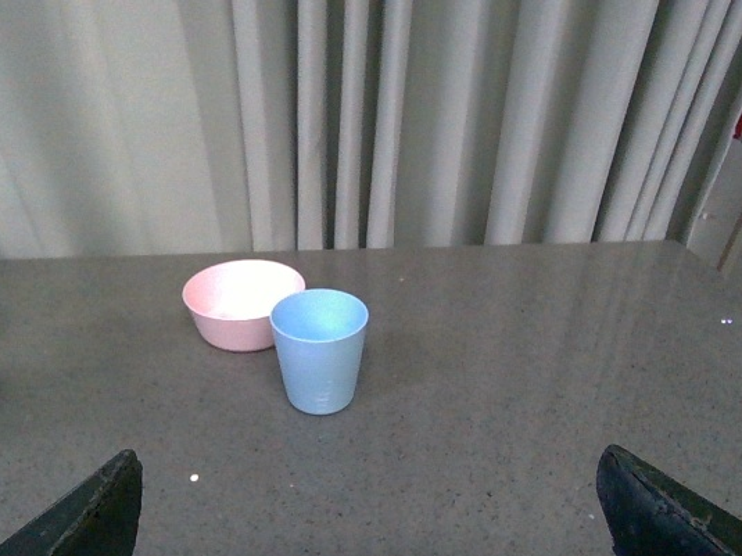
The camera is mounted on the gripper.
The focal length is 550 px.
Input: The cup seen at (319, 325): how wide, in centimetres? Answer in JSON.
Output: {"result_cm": 6.4}
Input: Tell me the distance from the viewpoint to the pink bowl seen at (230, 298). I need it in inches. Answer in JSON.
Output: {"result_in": 22.9}
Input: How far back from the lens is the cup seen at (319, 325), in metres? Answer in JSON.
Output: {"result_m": 0.468}
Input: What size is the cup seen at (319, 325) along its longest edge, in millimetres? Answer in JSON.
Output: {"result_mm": 102}
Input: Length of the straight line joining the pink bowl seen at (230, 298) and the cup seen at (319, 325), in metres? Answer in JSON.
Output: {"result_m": 0.151}
